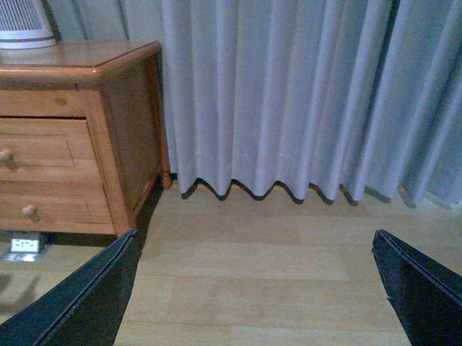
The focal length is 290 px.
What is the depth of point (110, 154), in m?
0.586
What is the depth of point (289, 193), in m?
1.065
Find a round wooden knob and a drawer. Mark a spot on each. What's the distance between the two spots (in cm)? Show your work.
Round wooden knob: at (5, 154), depth ≈ 59.4 cm
Drawer: at (16, 102), depth ≈ 54.1 cm
Gap in the image plane ≈ 11.5 cm
Depth gap = 59.4 − 54.1 = 5.3 cm
Total distance = √(gap in the image plane² + depth gap²) = √(11.5² + 5.3²) = 12.7 cm
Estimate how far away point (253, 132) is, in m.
0.907
